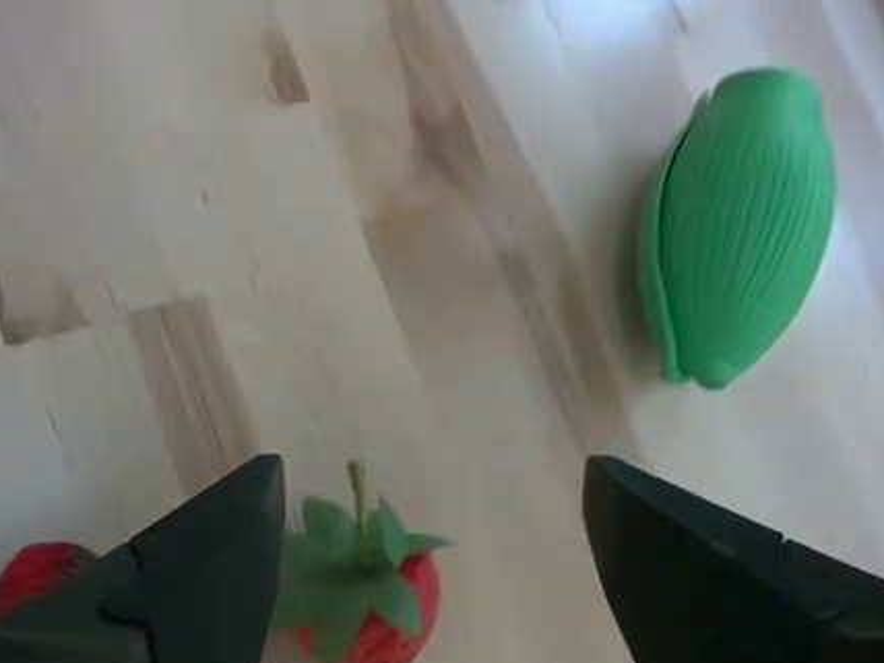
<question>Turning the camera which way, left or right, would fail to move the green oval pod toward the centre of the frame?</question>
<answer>Left.</answer>
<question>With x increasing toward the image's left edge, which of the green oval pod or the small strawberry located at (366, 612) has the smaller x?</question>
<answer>The green oval pod.</answer>
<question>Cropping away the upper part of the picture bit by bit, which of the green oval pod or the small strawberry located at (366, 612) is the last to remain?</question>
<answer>The small strawberry.</answer>
